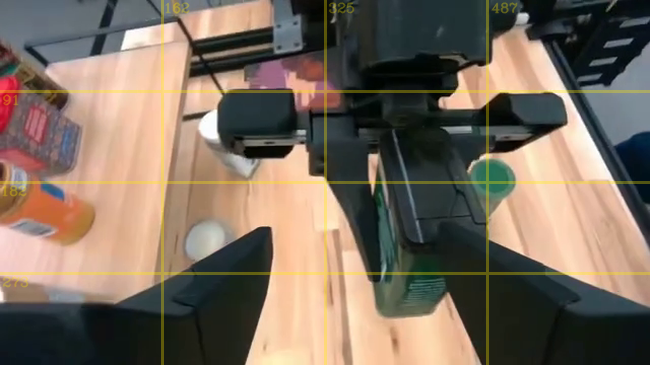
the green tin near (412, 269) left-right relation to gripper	right
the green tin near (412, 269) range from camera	12.0cm
